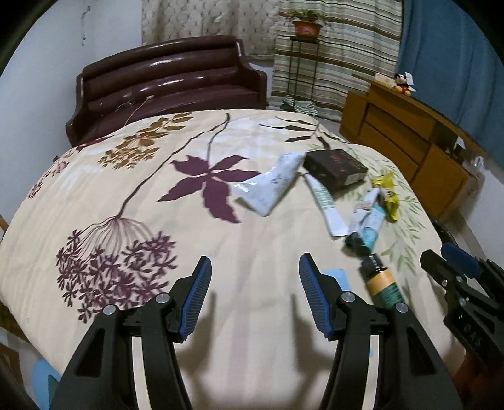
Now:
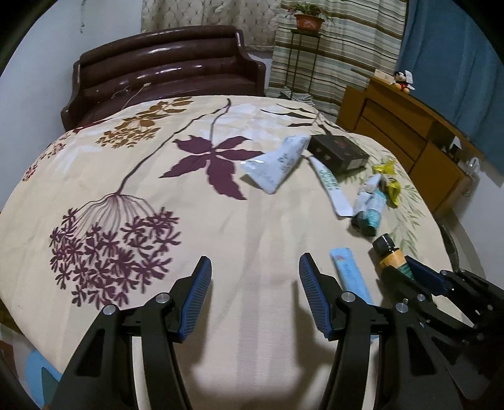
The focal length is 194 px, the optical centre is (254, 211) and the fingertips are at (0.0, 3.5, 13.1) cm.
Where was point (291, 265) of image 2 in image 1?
[283, 287]
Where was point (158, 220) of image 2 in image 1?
[156, 244]
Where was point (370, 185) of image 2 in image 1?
[367, 201]
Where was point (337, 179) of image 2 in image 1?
[333, 196]
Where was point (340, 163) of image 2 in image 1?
[335, 180]
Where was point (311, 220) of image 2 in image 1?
[304, 241]
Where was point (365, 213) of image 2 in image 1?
[359, 232]
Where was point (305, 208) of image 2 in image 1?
[298, 230]
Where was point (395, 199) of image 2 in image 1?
[394, 213]
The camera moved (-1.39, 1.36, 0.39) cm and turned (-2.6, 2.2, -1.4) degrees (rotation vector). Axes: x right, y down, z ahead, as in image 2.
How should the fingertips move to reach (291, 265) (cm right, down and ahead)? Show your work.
In image 1: (283, 287)
Lens distortion: small
Corrected for the turn = (283, 287) rotated by (2.6, -2.2, 1.4) degrees = (273, 277)
Shift in x = 273 - 291 = -18 px
Pixels from centre = 273 - 254 = 19 px
Depth = (focal length · move right - pixels from centre · move ahead) / shift = (194 · (-1.39) - 19 · 0.39) / (-18) = (-269.66 - 7.41) / (-18) = -277.07 / (-18) = 15.4 cm
Right of the camera = (x - centre x) · depth / focal length = (291 - 254) · 15.4 / 194 = 2.9 cm
Down from the camera = (y - centre y) · depth / focal length = (265 - 211) · 15.4 / 194 = 4.3 cm
Offset = (right, down, depth) - fingertips = (2.9, 4.3, 15.4) - (0.0, 3.5, 13.1) = (2.9, 0.8, 2.3) cm
Between the fingers? no
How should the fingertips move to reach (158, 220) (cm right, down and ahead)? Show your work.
In image 1: (156, 244)
Lens distortion: too large to triangulate
Depth by eye ≈ 16.0 cm
Right of the camera ≈ -8.7 cm
Down from the camera ≈ 0.8 cm
Offset = (right, down, depth) - fingertips = (-8.7, 0.8, 16.0) - (0.0, 3.5, 13.1) = (-8.7, -2.7, 2.9) cm
Between the fingers? no
